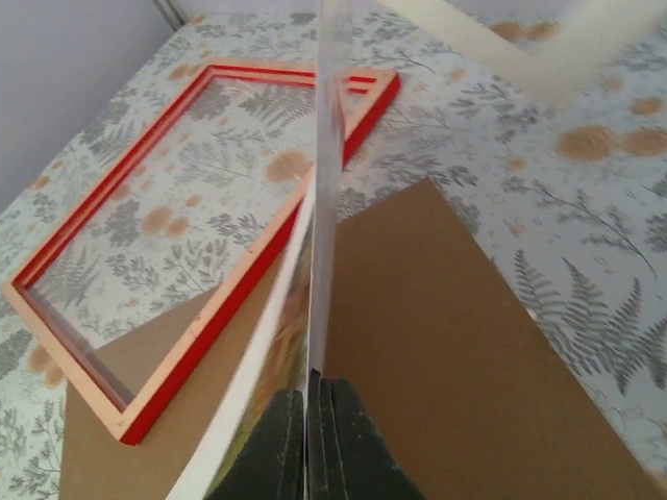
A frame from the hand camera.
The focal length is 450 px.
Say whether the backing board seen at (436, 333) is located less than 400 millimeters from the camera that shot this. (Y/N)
Y.
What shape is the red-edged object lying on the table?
It is a rectangle with an open middle.
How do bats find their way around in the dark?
Most bats use echolocation, making sounds and listening for the echoes.
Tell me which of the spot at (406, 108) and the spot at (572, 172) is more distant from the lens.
The spot at (406, 108).
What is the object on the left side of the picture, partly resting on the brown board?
It is a picture frame with red sides.
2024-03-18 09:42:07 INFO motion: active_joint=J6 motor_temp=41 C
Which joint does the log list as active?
J6
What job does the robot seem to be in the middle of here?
Putting together a picture frame
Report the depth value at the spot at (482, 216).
369 millimeters.
